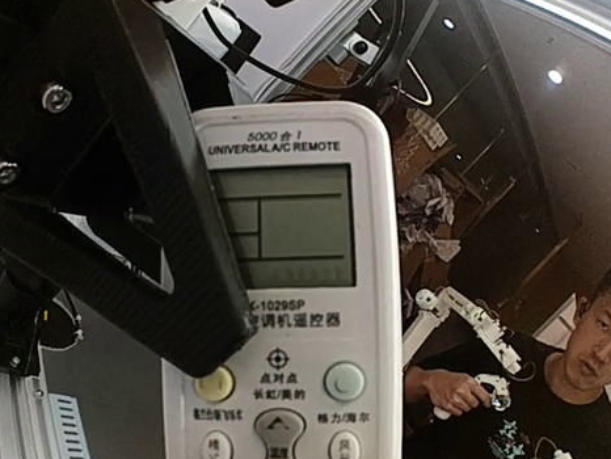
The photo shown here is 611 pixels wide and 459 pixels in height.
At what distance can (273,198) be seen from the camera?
0.286 feet

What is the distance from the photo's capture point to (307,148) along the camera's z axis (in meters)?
0.089

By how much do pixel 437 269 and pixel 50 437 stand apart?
3.683 meters

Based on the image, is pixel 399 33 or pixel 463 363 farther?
pixel 463 363

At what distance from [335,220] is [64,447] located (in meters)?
0.471

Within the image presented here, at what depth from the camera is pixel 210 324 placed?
0.074m

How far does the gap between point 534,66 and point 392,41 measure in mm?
3033

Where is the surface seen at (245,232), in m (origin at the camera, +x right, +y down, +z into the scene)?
(-0.012, 0.001, 0.086)

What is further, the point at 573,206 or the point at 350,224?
the point at 573,206

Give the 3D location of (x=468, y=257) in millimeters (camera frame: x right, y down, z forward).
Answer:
(1658, 271, 4288)

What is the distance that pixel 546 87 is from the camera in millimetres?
3068

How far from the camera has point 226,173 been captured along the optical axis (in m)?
0.088

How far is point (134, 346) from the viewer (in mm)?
623

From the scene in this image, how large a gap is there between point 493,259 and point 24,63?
480.9 cm

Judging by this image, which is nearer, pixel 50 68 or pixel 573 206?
pixel 50 68

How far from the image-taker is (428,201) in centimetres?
339.3

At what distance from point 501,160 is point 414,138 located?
142.4cm

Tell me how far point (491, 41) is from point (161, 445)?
365.3 cm

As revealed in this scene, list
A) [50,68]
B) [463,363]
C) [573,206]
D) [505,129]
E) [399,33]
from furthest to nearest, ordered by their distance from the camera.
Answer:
[573,206]
[505,129]
[463,363]
[399,33]
[50,68]

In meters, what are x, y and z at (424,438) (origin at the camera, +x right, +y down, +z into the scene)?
(0.279, 0.475, 0.916)

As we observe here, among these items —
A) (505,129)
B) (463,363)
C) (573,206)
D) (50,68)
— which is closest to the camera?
(50,68)

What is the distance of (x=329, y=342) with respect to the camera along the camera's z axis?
82mm

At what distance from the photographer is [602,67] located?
2.391 meters
